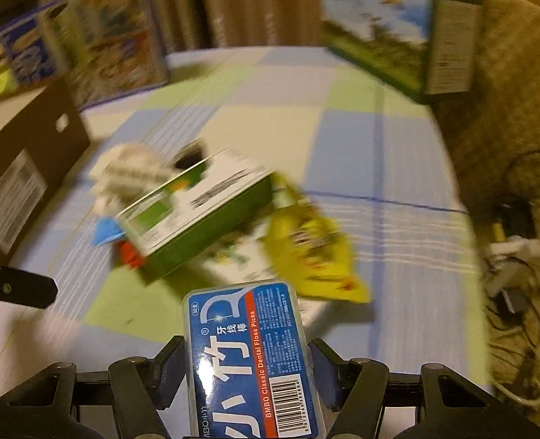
what is distance between the spot at (29, 75) and the floss-pick box at (249, 358)
627 millimeters

what is distance between the spot at (460, 181) and the spot at (354, 427)
747 millimeters

what is distance between the spot at (201, 100) and the spot at (341, 91)
211 millimeters

